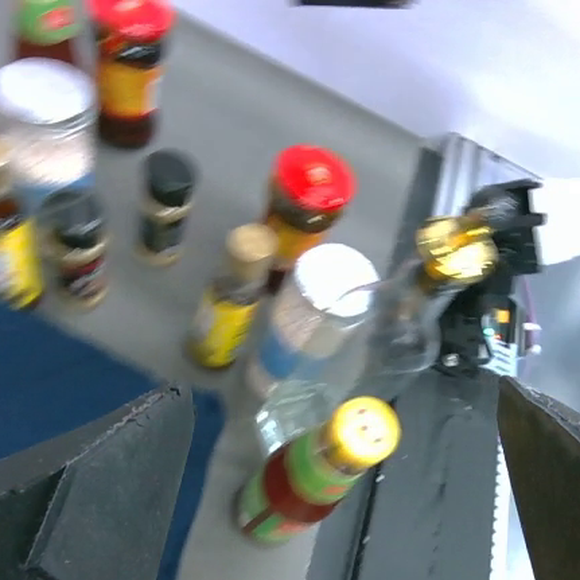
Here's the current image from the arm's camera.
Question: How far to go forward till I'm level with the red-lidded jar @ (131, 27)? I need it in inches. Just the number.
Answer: 15.0

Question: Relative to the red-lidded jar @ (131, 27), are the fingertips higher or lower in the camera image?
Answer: lower

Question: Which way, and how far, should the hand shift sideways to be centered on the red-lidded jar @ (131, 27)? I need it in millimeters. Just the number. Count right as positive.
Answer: -176

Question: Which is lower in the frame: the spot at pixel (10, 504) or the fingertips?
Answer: the spot at pixel (10, 504)

